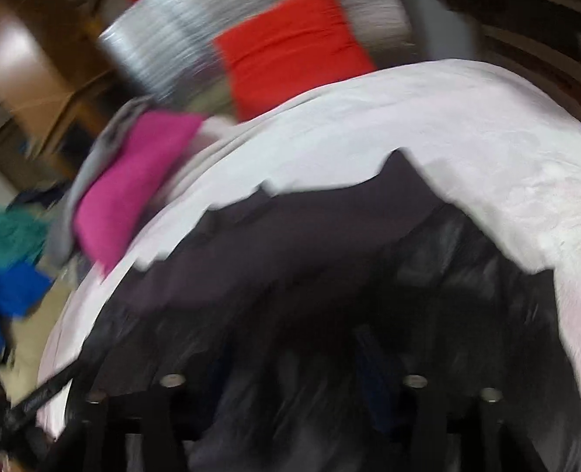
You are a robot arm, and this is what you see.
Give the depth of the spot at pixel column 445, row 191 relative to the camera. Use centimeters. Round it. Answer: About 23 centimeters.
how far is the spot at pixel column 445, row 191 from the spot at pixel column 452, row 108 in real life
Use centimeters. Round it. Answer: About 17 centimeters, straight-line.
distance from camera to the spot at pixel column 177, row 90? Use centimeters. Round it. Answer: The depth is 88 centimeters.
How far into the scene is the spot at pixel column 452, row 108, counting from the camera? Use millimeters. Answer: Roughly 298 millimeters from the viewpoint.
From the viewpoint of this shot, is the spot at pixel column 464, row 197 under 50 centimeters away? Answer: yes
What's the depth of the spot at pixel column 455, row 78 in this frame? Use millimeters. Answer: I'd estimate 346 millimeters.
